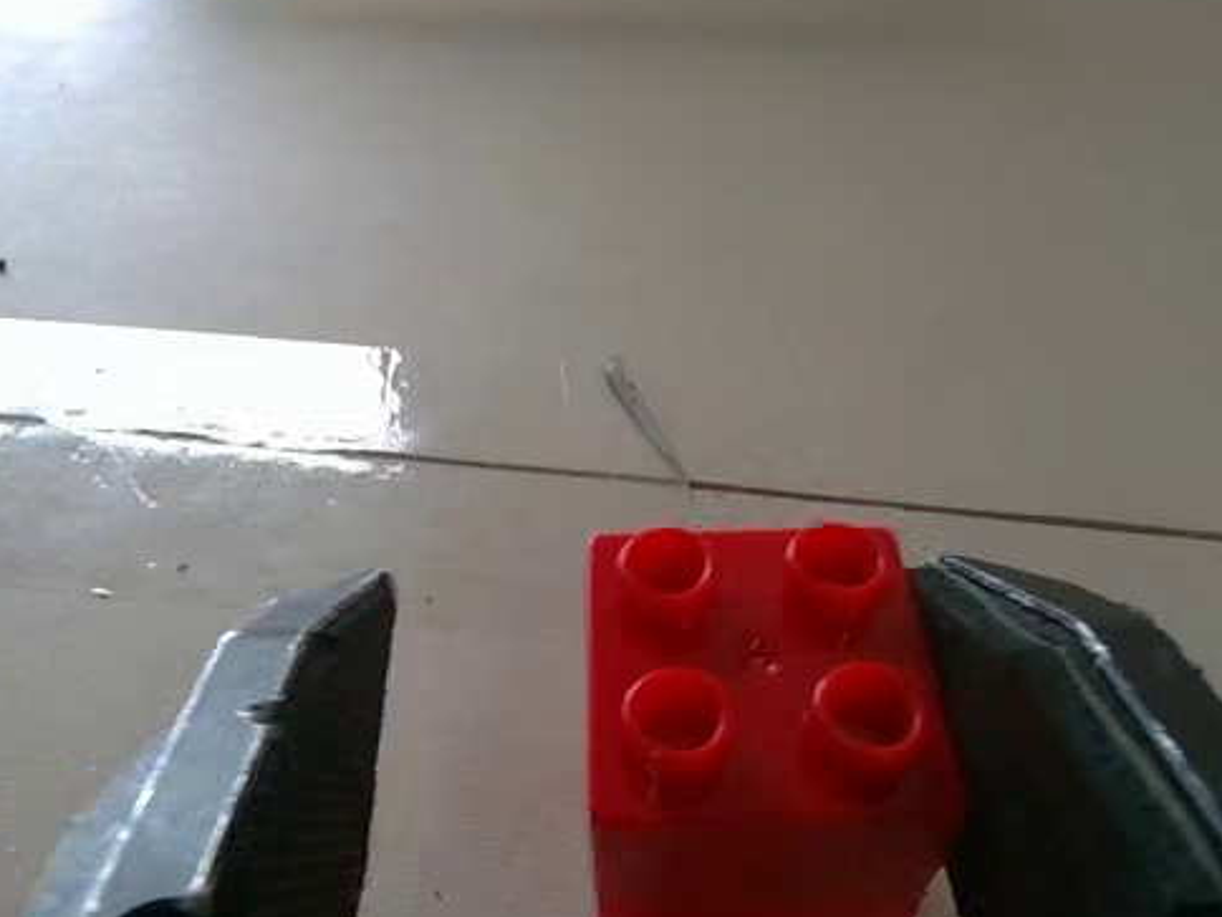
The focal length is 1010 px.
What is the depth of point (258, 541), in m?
0.149
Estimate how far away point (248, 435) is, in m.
0.164
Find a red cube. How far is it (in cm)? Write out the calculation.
Pixel: (771, 741)
Edge pixels: (590, 754), (951, 744)
Size in pixels = √((951 − 590)² + (754 − 744)²) = 361 px
Real size ≈ 3.1 cm
Distance from the camera = focal length × real size ÷ size in pixels = 1010 × 3.1 ÷ 361 = 8.7 cm
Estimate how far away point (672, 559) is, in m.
0.096
